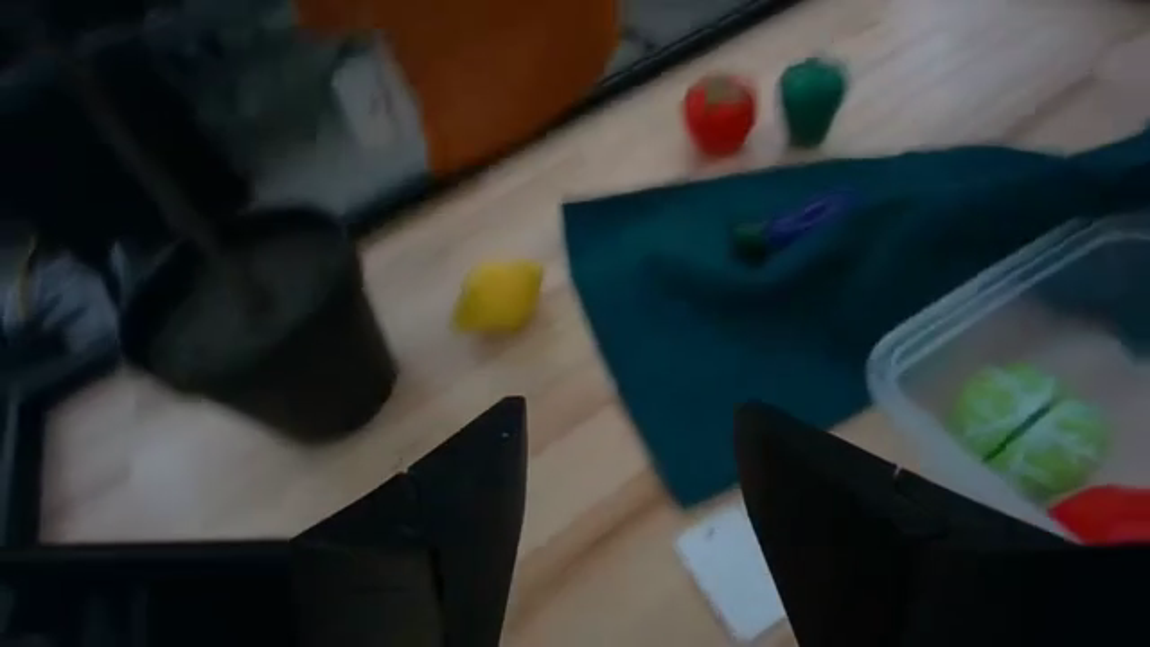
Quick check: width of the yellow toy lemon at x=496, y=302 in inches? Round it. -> 2 inches
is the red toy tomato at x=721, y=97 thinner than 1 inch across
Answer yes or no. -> no
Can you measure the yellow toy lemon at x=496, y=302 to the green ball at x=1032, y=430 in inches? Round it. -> 10 inches
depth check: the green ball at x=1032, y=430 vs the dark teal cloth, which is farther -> the dark teal cloth
